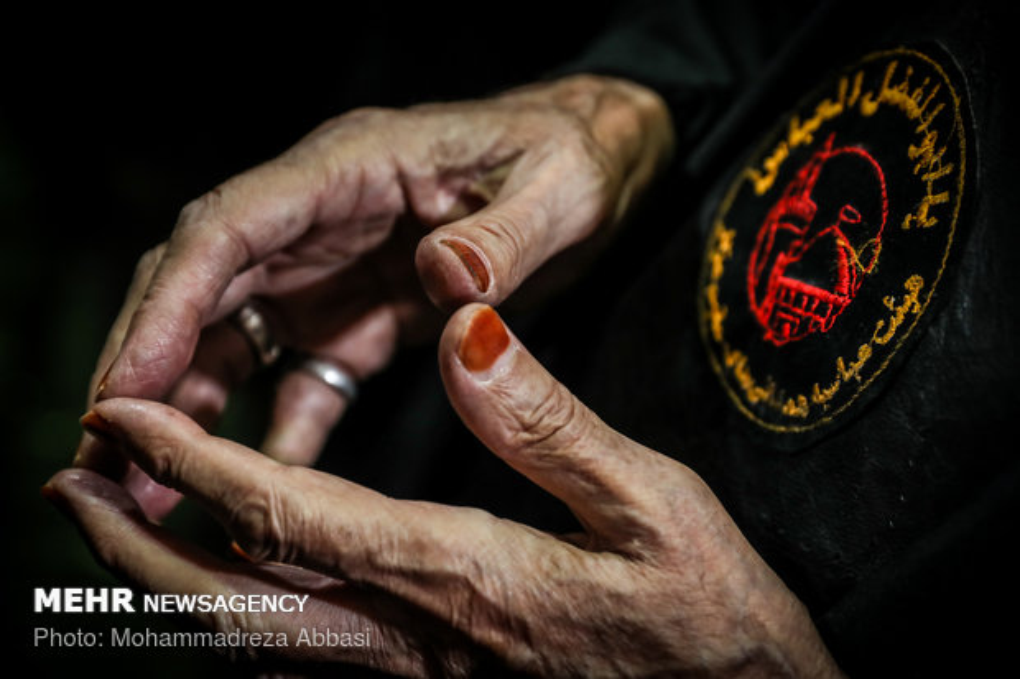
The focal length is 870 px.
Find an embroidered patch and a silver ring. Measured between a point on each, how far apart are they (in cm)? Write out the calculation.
Embroidered patch: pixel (836, 239), depth ≈ 19.0 cm
Silver ring: pixel (331, 375), depth ≈ 26.6 cm
Gap in the image plane ≈ 13.1 cm
Depth gap = 26.6 − 19.0 = 7.6 cm
Total distance = √(gap in the image plane² + depth gap²) = √(13.1² + 7.6²) = 15.1 cm
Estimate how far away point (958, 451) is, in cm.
16.9
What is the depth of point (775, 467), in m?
0.192
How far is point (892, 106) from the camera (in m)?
0.189
